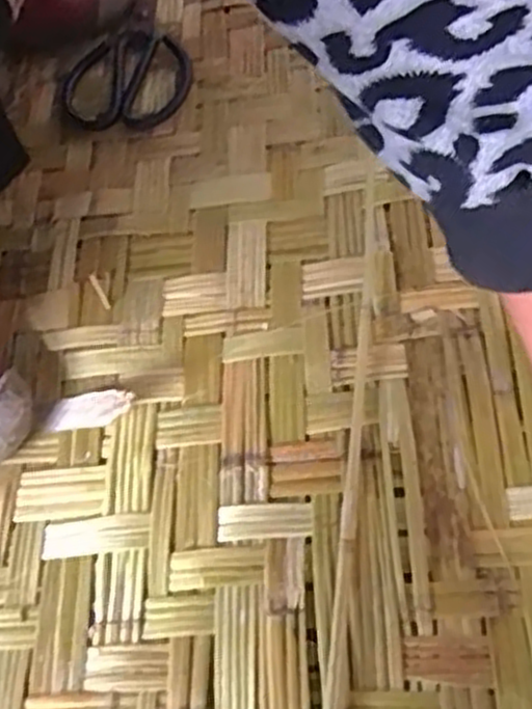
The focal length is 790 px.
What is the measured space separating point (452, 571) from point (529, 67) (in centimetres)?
24.6

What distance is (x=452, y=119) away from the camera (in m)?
0.245

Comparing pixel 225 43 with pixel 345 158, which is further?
pixel 225 43

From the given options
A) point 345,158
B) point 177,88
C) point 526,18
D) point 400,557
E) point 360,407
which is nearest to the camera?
point 526,18

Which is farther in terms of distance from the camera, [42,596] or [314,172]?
[314,172]

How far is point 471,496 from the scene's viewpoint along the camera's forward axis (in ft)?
1.334

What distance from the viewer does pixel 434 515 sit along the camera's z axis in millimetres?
405

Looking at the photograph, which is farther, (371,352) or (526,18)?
(371,352)

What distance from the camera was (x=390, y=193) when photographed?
1.644ft

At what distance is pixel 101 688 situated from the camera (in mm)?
396

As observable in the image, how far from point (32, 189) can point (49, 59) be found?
134 millimetres

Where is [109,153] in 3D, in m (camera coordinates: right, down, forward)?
(-0.113, -0.146, 0.569)

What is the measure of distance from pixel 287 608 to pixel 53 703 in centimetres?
12.4

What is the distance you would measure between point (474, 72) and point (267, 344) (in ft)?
0.825

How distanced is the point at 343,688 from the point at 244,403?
0.516 ft

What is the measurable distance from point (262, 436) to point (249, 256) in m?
0.126

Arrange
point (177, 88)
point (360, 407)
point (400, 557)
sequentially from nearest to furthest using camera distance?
1. point (400, 557)
2. point (360, 407)
3. point (177, 88)

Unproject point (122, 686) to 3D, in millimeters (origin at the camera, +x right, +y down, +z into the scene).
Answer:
(-70, 162, 395)

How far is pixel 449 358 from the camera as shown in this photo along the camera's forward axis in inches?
17.38

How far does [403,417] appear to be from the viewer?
430 millimetres

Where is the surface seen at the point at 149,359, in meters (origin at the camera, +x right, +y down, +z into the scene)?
(-0.071, 0.003, 0.482)

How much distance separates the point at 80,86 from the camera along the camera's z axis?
0.612m

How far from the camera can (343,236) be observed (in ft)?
1.644
